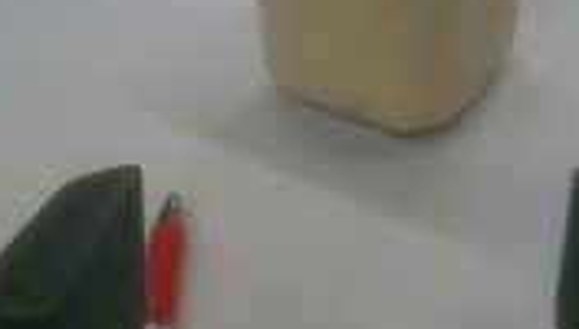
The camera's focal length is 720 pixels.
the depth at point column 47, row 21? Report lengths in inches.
I'd estimate 14.2 inches.

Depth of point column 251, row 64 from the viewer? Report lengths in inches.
I'd estimate 12.4 inches.

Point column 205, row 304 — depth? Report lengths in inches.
Roughly 8.7 inches from the viewpoint.

